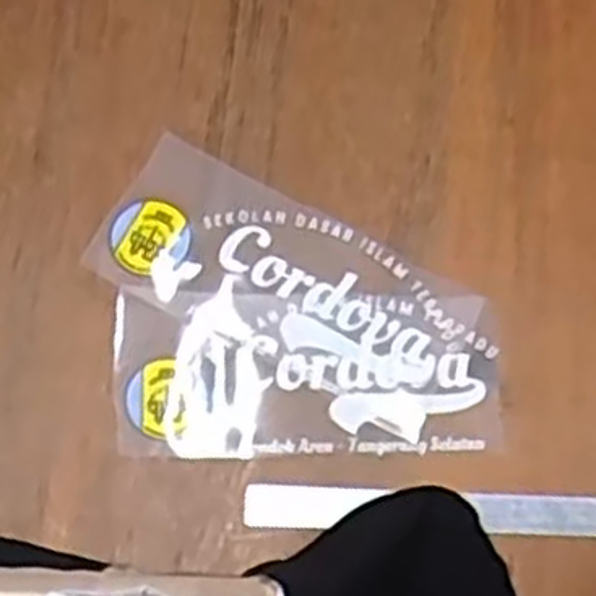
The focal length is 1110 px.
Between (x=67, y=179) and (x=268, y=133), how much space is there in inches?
5.48

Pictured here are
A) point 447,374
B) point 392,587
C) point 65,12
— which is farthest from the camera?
point 65,12

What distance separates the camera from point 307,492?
2.264ft

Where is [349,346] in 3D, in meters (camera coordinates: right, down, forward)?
(0.034, 0.032, 0.722)

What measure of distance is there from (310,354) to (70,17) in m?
0.29

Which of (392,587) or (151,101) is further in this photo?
(151,101)

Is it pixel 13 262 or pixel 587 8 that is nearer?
pixel 13 262

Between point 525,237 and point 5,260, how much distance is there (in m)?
0.34

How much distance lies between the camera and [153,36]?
0.79 m

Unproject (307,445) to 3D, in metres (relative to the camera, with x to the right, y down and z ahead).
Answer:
(0.006, 0.094, 0.700)

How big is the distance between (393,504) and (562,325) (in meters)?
0.17

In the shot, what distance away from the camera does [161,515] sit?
2.249 feet

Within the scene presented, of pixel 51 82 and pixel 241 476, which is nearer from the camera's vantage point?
pixel 241 476

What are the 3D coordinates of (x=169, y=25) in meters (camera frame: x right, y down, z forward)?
(-0.089, -0.188, 0.789)

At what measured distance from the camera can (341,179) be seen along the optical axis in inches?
29.91

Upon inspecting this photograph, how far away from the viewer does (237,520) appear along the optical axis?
68.4 centimetres

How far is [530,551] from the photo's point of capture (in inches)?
26.86

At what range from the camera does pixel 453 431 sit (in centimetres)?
70.8

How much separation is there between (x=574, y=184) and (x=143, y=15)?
319mm

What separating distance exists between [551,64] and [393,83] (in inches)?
4.48

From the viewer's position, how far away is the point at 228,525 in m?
0.68

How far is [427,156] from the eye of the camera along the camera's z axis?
76.5cm

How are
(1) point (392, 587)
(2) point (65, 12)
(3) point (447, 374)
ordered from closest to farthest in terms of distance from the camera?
(1) point (392, 587), (3) point (447, 374), (2) point (65, 12)
